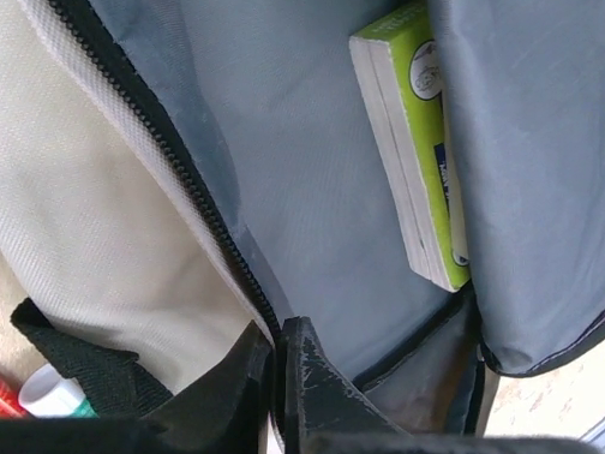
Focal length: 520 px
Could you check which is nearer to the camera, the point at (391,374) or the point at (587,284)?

point at (587,284)

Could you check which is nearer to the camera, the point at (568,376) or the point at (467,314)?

point at (467,314)

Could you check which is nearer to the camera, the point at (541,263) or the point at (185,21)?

point at (185,21)

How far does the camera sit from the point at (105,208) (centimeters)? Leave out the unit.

16.0

